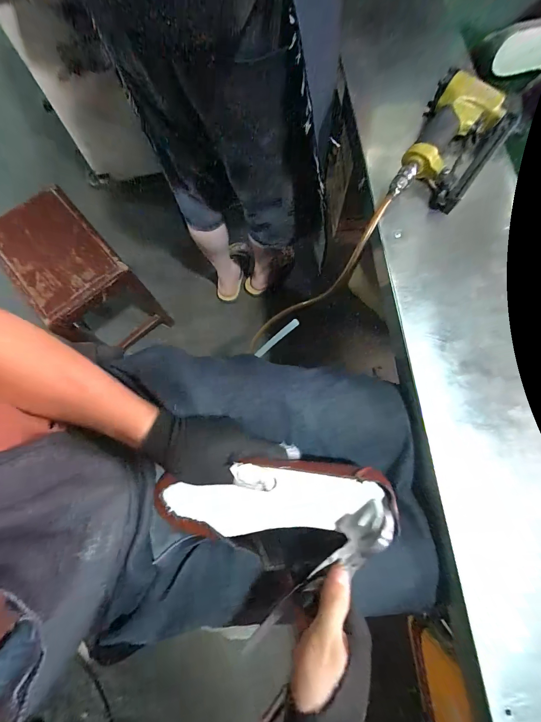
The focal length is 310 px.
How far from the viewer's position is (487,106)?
1.470 feet

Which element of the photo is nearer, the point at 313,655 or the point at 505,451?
the point at 313,655

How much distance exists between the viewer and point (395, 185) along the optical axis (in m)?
0.425

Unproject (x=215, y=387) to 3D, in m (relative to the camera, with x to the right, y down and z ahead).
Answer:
(-0.074, 0.036, 0.410)

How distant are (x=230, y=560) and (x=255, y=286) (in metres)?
0.965

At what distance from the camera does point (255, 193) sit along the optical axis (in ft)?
2.482

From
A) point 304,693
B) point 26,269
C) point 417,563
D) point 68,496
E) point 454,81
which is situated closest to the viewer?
point 304,693

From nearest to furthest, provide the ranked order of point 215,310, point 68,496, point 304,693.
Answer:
point 304,693 → point 68,496 → point 215,310

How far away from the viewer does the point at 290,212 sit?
826 mm

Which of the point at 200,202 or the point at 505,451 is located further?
the point at 200,202

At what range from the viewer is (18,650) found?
8.48 inches

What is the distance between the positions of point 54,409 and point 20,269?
2.112 feet

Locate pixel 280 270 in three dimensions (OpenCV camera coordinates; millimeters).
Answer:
(34, -318, 1081)

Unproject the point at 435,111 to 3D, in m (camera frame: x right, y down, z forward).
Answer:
(0.255, -0.385, 0.473)

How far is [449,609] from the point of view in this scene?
1.037ft

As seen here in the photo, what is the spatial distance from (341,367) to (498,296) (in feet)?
0.741

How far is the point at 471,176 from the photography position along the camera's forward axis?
16.93 inches

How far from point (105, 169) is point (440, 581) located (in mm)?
1524

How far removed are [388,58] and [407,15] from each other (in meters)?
0.089

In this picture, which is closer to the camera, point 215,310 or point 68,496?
point 68,496

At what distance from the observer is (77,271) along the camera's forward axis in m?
0.784

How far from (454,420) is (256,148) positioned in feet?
2.083

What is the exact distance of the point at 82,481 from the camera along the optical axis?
0.279 meters
